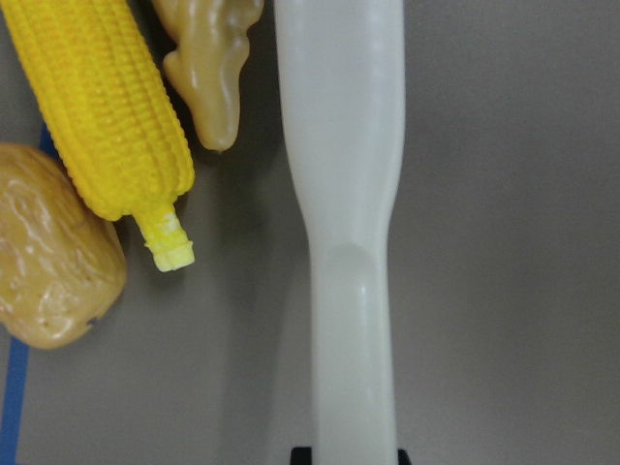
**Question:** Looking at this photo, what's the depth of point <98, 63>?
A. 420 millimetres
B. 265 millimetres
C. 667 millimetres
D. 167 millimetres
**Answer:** D. 167 millimetres

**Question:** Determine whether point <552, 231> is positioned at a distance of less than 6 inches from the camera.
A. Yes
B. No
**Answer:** B. No

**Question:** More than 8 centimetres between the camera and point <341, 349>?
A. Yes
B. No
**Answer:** A. Yes

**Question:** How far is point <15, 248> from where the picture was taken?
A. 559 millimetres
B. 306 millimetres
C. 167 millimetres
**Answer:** C. 167 millimetres

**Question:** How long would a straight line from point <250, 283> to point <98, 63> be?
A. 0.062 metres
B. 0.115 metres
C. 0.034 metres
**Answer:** B. 0.115 metres

